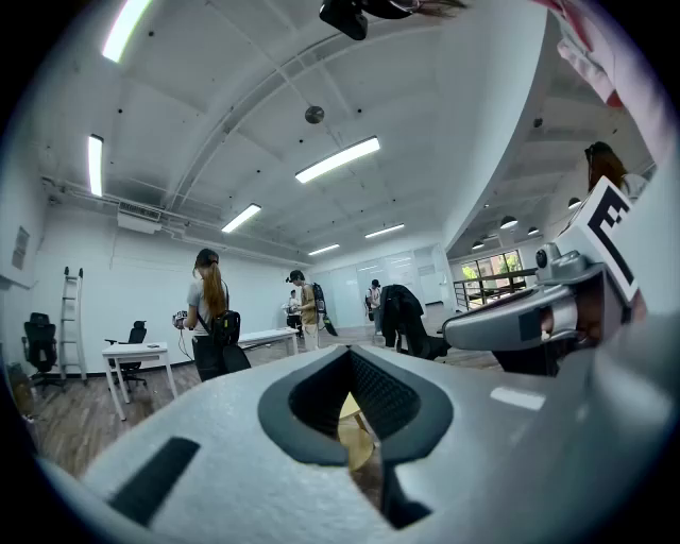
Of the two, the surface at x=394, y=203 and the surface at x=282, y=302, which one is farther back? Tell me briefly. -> The surface at x=282, y=302, by depth.
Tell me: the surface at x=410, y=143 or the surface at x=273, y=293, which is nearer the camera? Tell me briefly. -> It's the surface at x=410, y=143.
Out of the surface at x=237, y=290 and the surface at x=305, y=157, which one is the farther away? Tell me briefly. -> That's the surface at x=237, y=290.
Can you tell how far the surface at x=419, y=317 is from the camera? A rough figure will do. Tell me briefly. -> Approximately 4 ft.
